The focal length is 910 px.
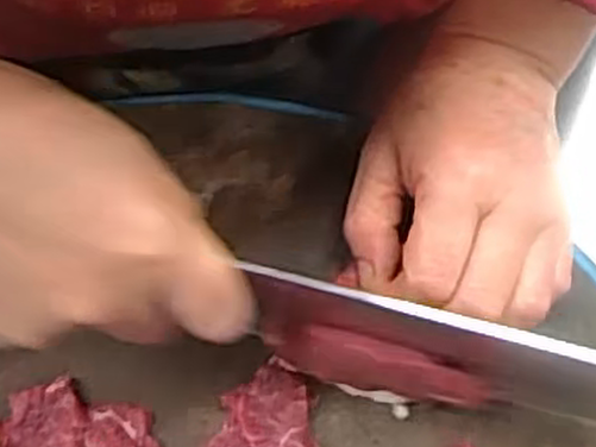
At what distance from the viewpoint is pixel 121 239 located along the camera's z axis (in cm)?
25.7

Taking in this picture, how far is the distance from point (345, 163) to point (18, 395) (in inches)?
6.04

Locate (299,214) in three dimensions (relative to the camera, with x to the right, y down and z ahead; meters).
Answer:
(0.001, -0.004, 0.360)

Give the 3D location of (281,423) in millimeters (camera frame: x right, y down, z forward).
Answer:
(-6, 74, 339)

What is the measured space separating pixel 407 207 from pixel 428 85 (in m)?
0.04

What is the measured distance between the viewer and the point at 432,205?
302mm

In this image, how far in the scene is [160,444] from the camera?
34.6 cm

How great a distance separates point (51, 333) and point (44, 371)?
0.10 metres

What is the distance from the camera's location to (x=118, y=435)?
34.2 cm

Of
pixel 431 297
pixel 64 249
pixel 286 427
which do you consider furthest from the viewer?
pixel 286 427

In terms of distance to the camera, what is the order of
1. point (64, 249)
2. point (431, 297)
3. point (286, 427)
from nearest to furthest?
point (64, 249), point (431, 297), point (286, 427)

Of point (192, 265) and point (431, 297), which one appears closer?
point (192, 265)

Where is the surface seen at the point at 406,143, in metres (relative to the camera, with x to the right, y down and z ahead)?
(0.038, -0.028, 0.318)

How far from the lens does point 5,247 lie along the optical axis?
25.3cm

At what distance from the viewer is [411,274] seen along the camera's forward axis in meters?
0.30

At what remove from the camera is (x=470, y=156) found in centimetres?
29.7

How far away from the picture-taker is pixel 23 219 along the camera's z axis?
0.819ft

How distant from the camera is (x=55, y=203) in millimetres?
249

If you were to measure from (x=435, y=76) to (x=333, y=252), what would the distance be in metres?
0.08

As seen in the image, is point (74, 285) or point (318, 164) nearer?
point (74, 285)

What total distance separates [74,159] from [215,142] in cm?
11.9

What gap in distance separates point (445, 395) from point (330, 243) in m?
0.08
